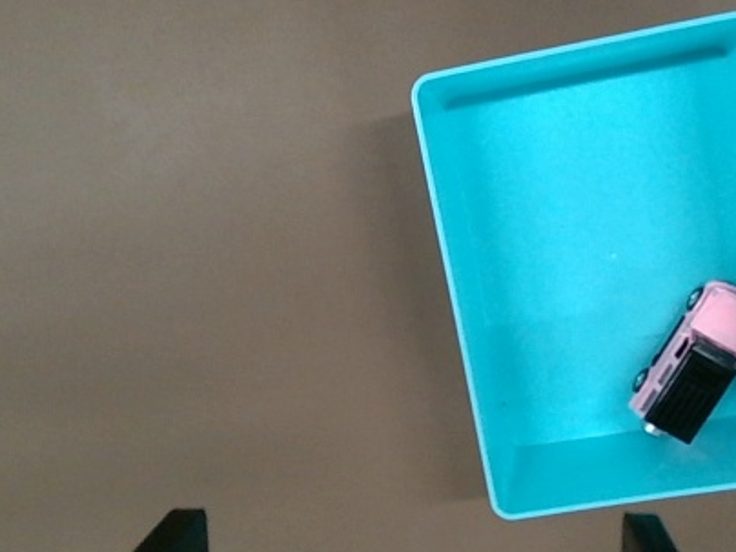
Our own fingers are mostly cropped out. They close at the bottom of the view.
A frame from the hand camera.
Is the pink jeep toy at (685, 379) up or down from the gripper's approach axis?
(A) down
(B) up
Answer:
A
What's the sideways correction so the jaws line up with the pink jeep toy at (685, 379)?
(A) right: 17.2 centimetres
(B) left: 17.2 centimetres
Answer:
A
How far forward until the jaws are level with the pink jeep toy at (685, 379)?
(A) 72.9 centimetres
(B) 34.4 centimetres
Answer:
B
